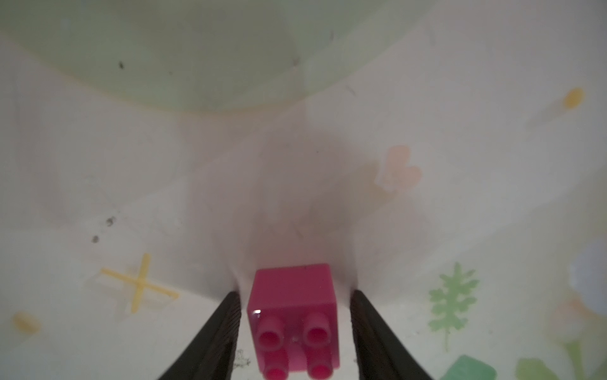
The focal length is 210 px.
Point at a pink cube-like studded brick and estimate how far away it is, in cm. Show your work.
Location: (291, 309)
Edge pixels: (251, 328), (336, 320)
Span in the image = √((336 - 251)² + (328 - 320)²) = 85 px
True span ≈ 3.0 cm
Depth = focal length · true span / span in the image = 210 · 3.0 / 85 = 7.4 cm
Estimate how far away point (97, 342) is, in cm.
10.5
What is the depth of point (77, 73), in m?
0.070
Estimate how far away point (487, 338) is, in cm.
10.6
